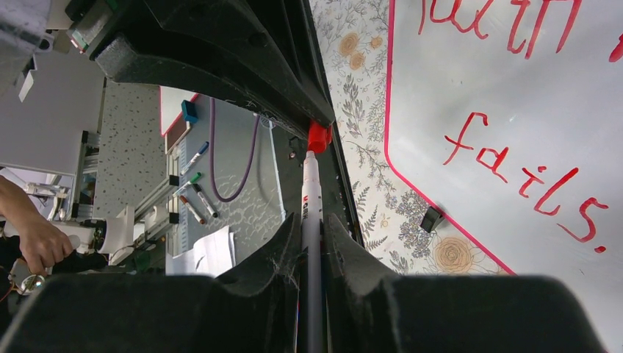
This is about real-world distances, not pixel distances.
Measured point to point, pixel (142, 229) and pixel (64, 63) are 6.5 feet apart.
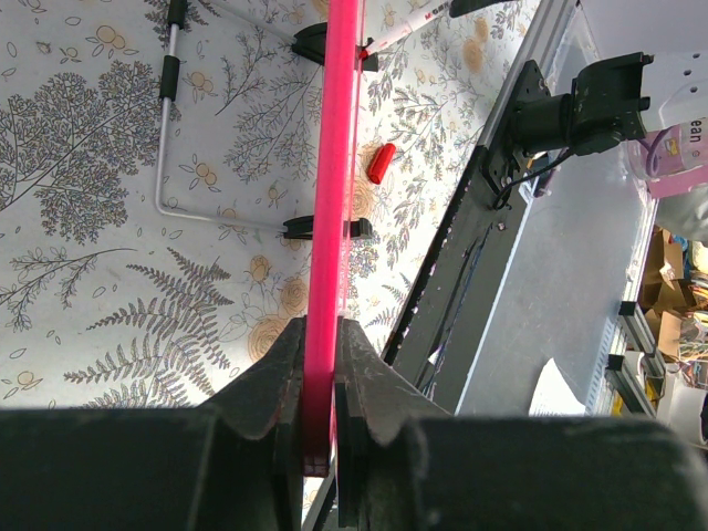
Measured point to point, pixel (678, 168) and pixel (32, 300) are 3.3 feet apart.
